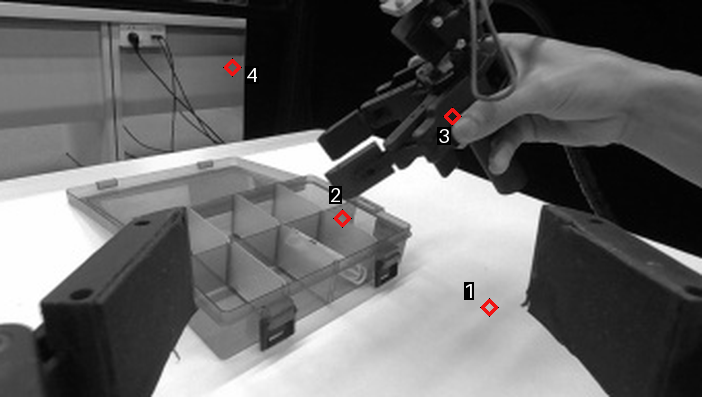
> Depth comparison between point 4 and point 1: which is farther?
point 4
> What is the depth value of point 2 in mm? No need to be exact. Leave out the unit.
381
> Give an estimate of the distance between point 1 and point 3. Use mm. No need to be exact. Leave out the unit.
179
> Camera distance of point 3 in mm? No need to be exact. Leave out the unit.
277
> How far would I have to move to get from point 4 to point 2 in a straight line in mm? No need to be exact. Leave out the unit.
1185
